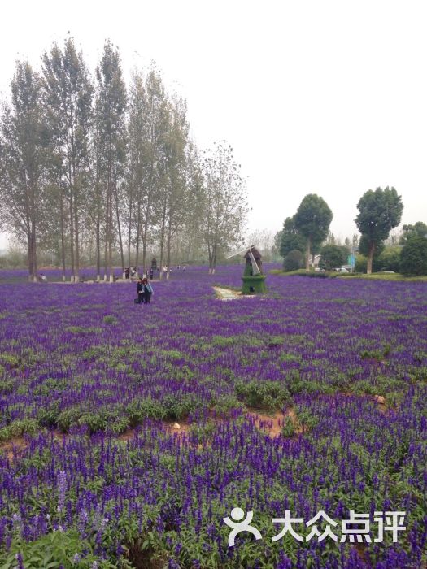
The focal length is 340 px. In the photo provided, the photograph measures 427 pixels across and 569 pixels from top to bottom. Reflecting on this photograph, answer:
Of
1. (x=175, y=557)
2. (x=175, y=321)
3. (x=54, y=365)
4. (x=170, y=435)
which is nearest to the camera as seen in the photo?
(x=175, y=557)

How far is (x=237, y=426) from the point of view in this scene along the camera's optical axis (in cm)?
480

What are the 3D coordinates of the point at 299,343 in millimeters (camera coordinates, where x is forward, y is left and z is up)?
(9742, -2461, -1683)

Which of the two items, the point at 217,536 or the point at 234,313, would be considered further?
the point at 234,313

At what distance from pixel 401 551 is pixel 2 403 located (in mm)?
5926

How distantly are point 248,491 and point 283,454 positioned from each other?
2.69ft

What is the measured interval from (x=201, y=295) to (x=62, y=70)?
26628mm

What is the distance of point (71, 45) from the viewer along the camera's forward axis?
31.9 meters

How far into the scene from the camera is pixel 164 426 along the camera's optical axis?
529cm

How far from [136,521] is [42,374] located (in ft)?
16.9

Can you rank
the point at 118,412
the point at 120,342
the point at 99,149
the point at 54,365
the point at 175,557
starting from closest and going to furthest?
the point at 175,557
the point at 118,412
the point at 54,365
the point at 120,342
the point at 99,149

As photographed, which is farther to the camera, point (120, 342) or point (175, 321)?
point (175, 321)

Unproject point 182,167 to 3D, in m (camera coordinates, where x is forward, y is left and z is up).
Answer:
(40.22, 3.64, 13.75)

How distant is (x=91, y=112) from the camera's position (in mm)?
33656

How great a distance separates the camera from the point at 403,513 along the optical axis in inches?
110

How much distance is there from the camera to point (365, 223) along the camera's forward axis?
136 ft

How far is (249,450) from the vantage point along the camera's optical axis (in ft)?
13.0

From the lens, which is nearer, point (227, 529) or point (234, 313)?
point (227, 529)

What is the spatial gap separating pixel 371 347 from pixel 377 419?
16.3ft

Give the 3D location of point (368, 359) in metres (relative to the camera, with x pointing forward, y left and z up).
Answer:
(8.58, -3.88, -1.89)

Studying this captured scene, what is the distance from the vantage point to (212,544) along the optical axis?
8.68ft

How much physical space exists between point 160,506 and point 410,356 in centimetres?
725

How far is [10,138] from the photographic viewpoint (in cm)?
3419
